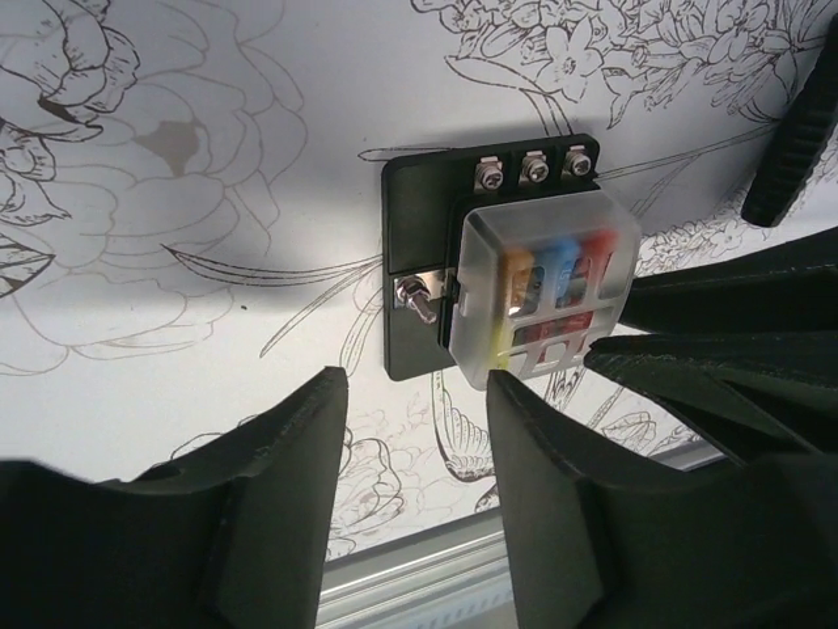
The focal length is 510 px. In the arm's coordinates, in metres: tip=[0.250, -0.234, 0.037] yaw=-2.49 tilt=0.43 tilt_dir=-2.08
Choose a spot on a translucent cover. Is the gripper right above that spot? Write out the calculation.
Translucent cover: at (545, 271)
Where the gripper would land: (364, 313)
Offset right in the picture ~ 0.045 m
Offset up in the picture ~ 0.026 m
Picture right, in the arm's axes = (cos(yaw), sin(yaw)) = (cos(-2.49), sin(-2.49)) = (-0.795, -0.606)
Picture up, in the arm's axes = (-sin(yaw), cos(yaw)) = (0.606, -0.795)
Move = offset right * picture right + offset up * picture up = 0.045 * (-0.795, -0.606) + 0.026 * (0.606, -0.795) = (-0.020, -0.048) m
Goal = tip + move = (0.250, -0.234) + (-0.020, -0.048) = (0.230, -0.282) m
Length of the move = sqrt((-0.020)**2 + (-0.048)**2) = 0.052 m
Lined up (within 0.02 m)? 0.052 >= 0.02, so no
